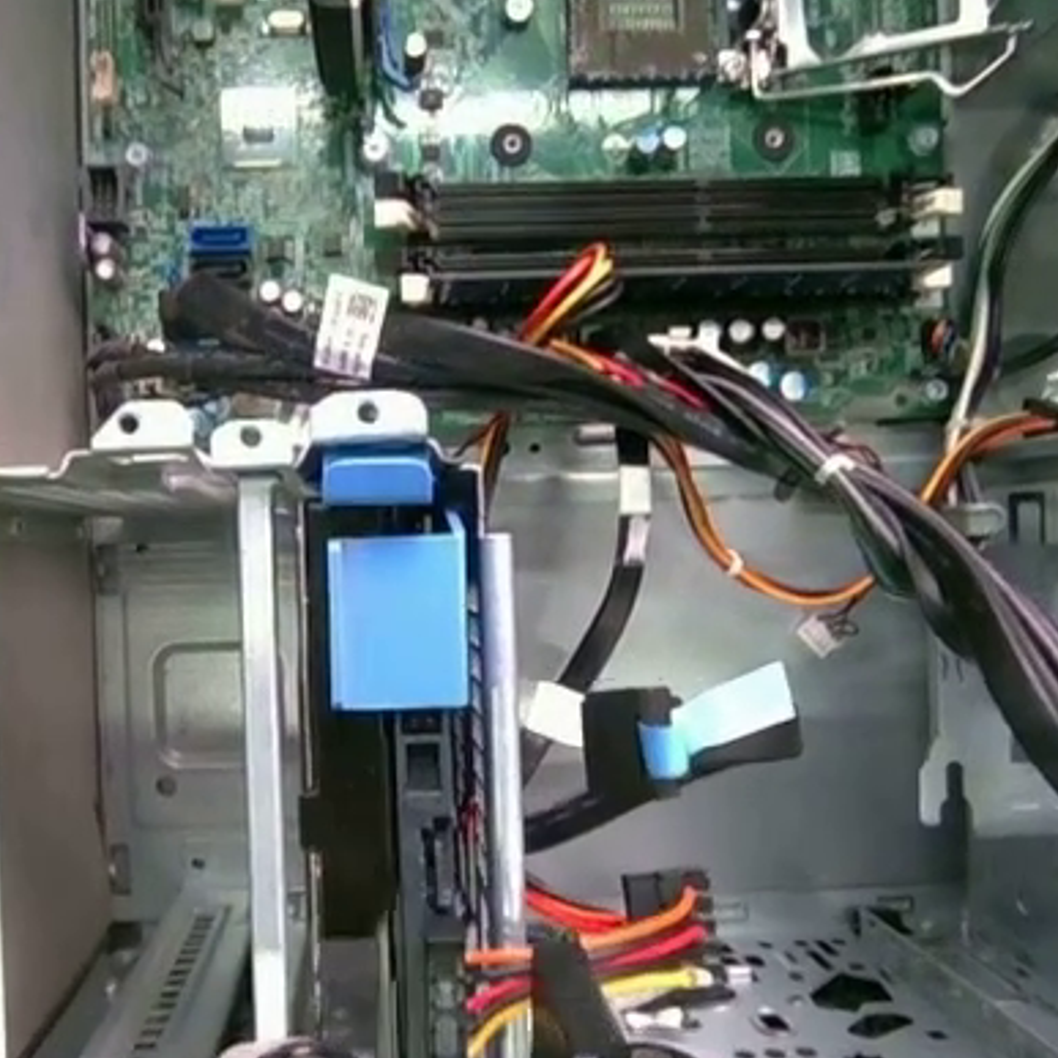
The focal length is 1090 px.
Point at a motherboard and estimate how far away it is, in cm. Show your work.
Location: (425, 97)
Opposite edges: (86, 157), (941, 157)
Size in the image = 941 - 86 = 855 px
Actual size: about 24.3 cm
Depth = focal length * actual size / size in the image = 1090 * 24.3 / 855 = 31.0 cm
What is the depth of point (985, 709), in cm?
26.7
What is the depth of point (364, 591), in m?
0.17
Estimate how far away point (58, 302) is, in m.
0.28
